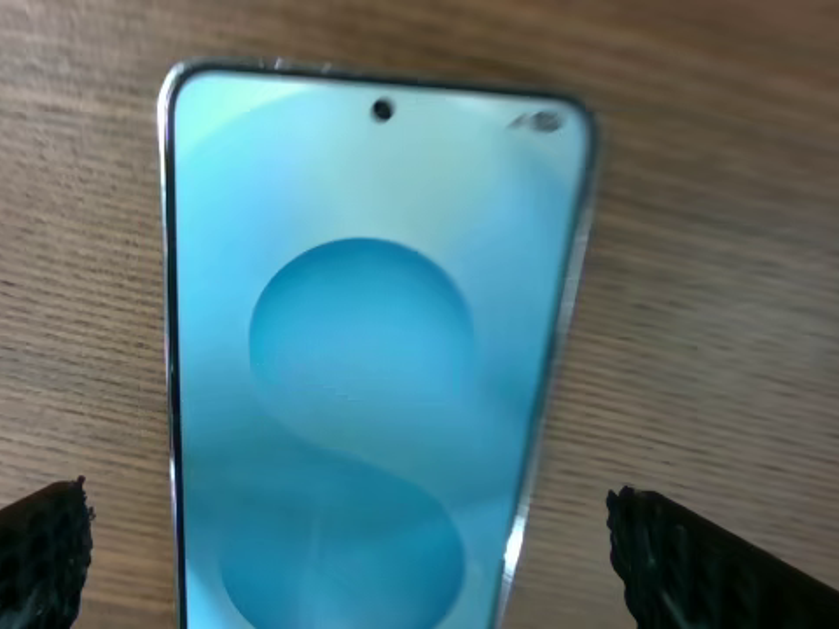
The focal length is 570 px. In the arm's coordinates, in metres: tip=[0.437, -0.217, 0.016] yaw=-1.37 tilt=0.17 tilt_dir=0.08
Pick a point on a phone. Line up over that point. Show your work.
Phone: at (371, 332)
Where the gripper would land: (356, 469)
Gap right in the picture ≈ 0.003 m
Gap up in the picture ≈ 0.028 m
Picture right, in the arm's axes = (cos(yaw), sin(yaw)) = (cos(-1.37), sin(-1.37)) = (0.199, -0.980)
Picture up, in the arm's axes = (-sin(yaw), cos(yaw)) = (0.980, 0.199)
Move = gap right * picture right + gap up * picture up = 0.003 * (0.199, -0.980) + 0.028 * (0.980, 0.199) = (0.028, 0.003) m
Target = tip + move = (0.437, -0.217) + (0.028, 0.003) = (0.465, -0.214) m
Length of the move = sqrt(0.028^2 + 0.003^2) = 0.028 m
Lined up before moving (within 0.02 m)? 0.028 >= 0.02, so no
